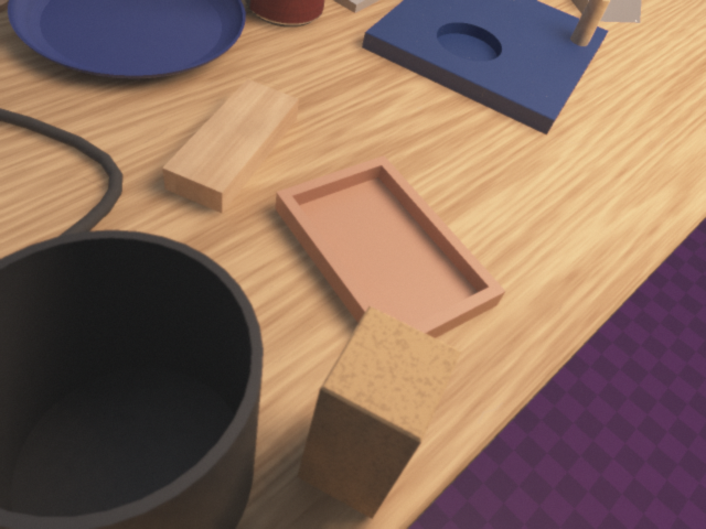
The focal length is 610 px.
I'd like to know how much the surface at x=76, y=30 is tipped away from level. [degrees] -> 0°
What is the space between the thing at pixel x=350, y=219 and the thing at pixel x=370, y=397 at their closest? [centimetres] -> 2.8 centimeters
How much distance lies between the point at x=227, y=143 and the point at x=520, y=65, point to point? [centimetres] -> 20.7 centimeters
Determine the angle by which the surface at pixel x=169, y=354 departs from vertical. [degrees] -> 0°
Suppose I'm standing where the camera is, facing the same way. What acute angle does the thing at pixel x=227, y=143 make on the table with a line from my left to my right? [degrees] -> 68°
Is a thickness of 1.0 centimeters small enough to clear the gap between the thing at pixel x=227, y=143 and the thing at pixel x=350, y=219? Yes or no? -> yes
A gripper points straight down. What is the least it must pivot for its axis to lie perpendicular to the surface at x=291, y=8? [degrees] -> 90°
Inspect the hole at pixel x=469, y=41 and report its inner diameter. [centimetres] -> 4.5 centimeters
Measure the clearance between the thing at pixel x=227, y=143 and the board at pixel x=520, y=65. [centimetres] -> 9.0 centimeters
